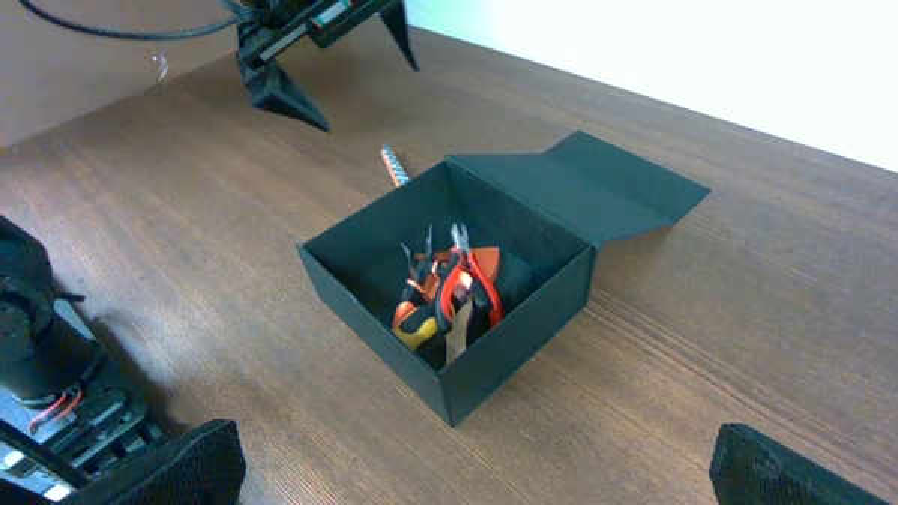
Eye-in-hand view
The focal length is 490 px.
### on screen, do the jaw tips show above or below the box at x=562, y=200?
below

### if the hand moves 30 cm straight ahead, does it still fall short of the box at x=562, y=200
yes

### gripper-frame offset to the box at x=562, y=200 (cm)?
right 8.5 cm, then down 7.3 cm, then forward 41.3 cm

